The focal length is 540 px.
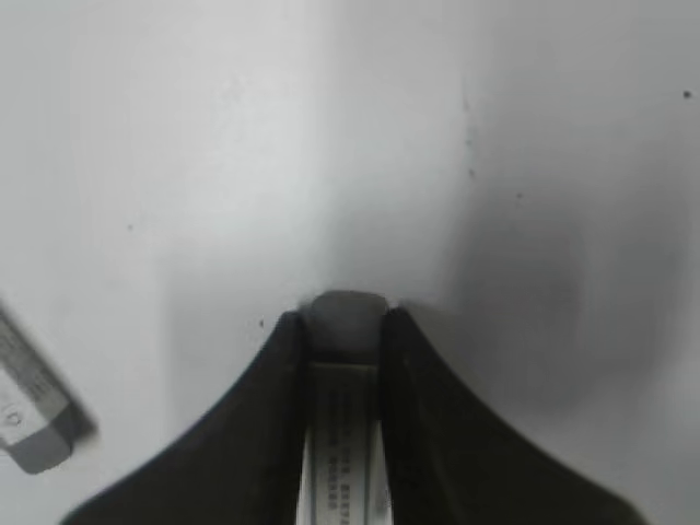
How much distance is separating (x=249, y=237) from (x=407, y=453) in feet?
0.17

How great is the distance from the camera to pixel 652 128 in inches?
4.03

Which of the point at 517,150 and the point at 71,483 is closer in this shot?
the point at 517,150

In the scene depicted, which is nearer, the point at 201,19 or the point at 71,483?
the point at 201,19

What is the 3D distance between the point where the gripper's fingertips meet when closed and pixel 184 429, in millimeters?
43

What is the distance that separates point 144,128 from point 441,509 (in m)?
0.09

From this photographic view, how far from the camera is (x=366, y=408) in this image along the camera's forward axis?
0.358 ft

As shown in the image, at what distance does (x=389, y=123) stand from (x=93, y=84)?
58mm

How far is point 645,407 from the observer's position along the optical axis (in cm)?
11.9

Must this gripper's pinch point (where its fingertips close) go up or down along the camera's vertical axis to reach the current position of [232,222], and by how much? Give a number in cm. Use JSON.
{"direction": "up", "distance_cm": 3.0}

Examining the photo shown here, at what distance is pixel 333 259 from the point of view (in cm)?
11.3

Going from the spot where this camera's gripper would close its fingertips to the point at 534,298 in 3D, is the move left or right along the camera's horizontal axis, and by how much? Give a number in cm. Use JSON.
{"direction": "right", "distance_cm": 3.9}

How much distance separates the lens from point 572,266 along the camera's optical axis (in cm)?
11.1

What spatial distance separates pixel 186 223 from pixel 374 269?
0.133 feet

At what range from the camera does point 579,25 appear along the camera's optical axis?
3.86 inches

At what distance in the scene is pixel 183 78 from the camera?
104 millimetres

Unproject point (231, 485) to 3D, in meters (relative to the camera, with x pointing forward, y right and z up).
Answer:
(0.061, -0.014, -0.027)

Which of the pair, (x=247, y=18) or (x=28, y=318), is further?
(x=28, y=318)

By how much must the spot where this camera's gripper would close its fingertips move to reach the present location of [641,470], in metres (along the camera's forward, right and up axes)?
(0.002, 0.067, -0.027)

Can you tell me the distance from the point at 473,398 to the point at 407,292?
1.32 inches

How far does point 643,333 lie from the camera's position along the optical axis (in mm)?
114

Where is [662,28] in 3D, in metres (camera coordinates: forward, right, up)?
(0.097, 0.056, 0.038)

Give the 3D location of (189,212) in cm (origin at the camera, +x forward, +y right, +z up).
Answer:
(11.2, -3.4, 0.6)

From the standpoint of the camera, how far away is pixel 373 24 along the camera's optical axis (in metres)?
0.10

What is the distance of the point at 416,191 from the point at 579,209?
3.2 centimetres
